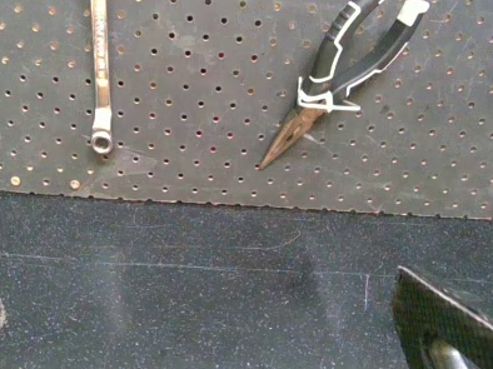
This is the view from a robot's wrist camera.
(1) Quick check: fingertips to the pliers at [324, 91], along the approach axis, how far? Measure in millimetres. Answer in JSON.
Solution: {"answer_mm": 223}
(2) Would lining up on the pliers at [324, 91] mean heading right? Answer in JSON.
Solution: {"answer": true}
